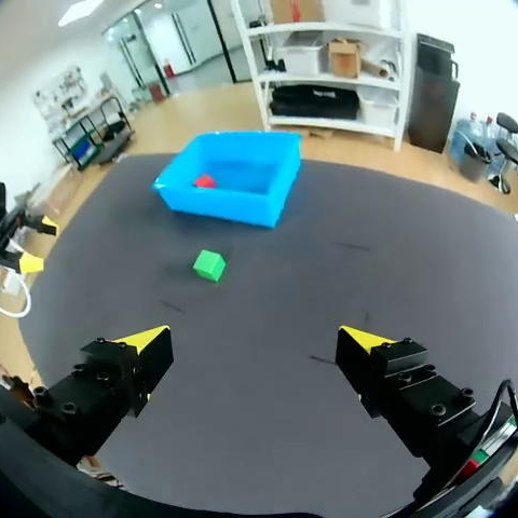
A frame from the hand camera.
[request] Looking at the gripper camera image, is the green cube at column 210, row 264 wider than 6 cm? Write 1 for yes and 0 for no.
[reply] 0
[request] Considering only the vertical axis of the image, is the red cube at column 205, row 180 down or up from the green cube at column 210, row 264?
[reply] up
[request] To get the blue plastic box at column 254, row 166 onto the green cube at column 210, row 264, is the required image direction down or up?
[reply] down
